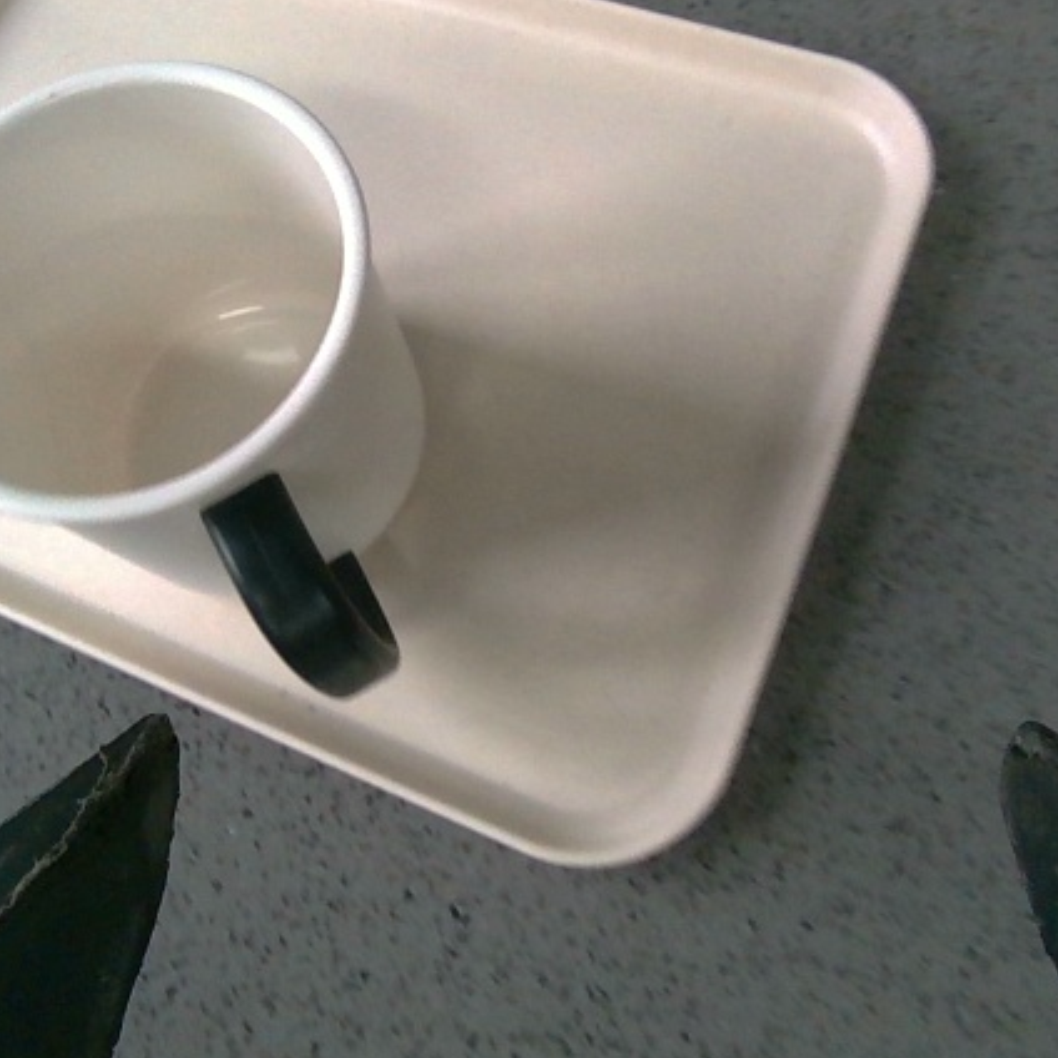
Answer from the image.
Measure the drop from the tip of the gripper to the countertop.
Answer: About 5.3 in.
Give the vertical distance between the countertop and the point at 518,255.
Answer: About 0.0 in.
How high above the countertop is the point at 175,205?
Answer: About 2.5 in.
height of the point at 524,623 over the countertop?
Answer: About 0.0 in.
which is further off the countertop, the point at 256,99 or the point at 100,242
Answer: The point at 256,99.
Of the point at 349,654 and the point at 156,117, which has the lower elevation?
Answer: The point at 349,654.
